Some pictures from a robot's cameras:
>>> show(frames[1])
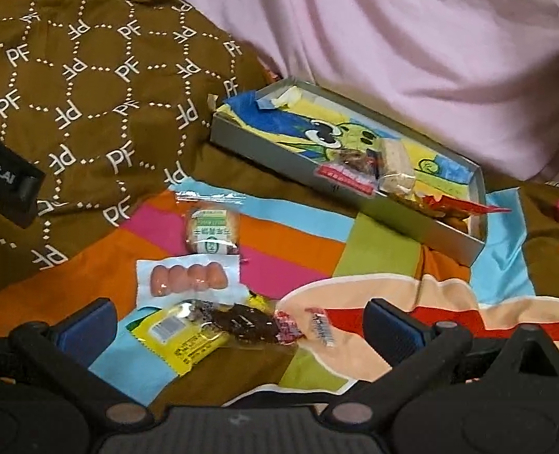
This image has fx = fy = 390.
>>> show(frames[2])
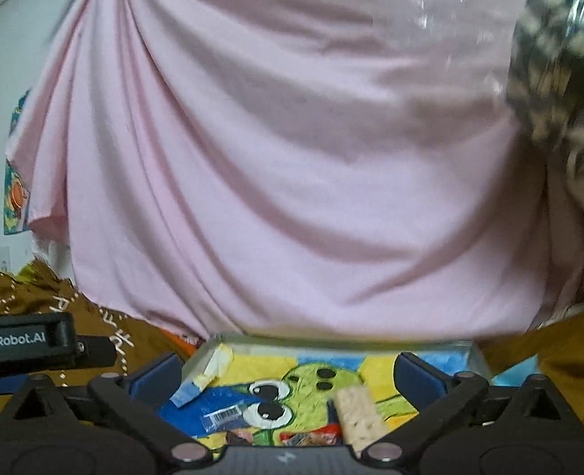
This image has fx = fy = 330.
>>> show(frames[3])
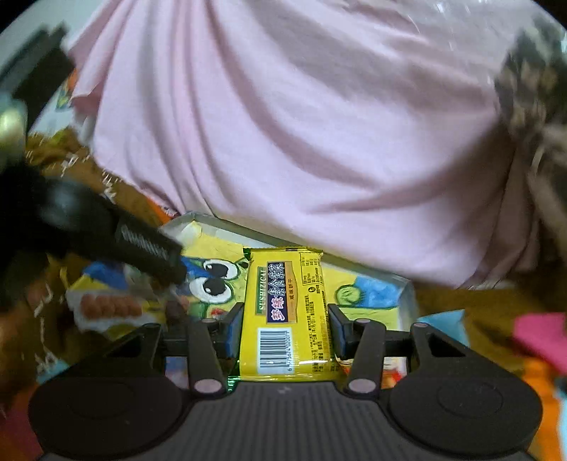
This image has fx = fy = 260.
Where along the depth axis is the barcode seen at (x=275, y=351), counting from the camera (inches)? around 4.3 inches
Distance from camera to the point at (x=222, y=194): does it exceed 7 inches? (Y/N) Y
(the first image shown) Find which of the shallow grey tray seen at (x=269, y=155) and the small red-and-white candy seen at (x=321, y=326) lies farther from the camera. the shallow grey tray
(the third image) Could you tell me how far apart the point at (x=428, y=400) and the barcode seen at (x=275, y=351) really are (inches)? around 2.9 inches
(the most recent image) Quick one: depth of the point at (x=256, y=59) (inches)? around 13.4 inches
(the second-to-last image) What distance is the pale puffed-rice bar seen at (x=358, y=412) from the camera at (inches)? around 10.3 inches
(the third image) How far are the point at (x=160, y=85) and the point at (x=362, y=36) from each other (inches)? around 13.3 inches
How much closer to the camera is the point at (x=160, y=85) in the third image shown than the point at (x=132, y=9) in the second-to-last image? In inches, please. 6.2 inches
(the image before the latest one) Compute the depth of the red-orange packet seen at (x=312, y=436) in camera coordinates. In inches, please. around 10.5 inches
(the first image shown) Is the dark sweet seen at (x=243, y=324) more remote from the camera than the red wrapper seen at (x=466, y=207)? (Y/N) N
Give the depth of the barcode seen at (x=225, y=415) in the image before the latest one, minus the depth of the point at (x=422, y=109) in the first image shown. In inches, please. -9.7 inches
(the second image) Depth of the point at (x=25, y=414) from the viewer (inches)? around 2.2 inches
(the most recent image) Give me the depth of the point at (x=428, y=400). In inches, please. around 1.8 inches
